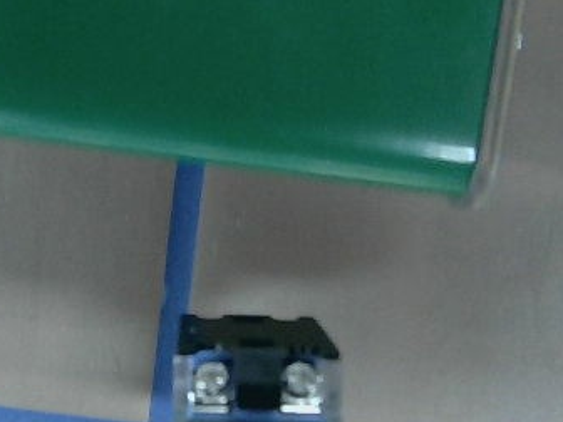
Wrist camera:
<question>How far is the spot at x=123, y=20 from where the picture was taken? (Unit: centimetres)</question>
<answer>19.6 centimetres</answer>
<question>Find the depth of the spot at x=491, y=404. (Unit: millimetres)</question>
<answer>290 millimetres</answer>
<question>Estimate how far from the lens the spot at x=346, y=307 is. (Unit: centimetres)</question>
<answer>28.2 centimetres</answer>
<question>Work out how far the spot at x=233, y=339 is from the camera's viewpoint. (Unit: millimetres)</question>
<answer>164 millimetres</answer>
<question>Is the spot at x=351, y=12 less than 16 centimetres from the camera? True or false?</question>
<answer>false</answer>
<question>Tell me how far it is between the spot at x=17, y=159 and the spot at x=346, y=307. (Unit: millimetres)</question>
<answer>128 millimetres</answer>
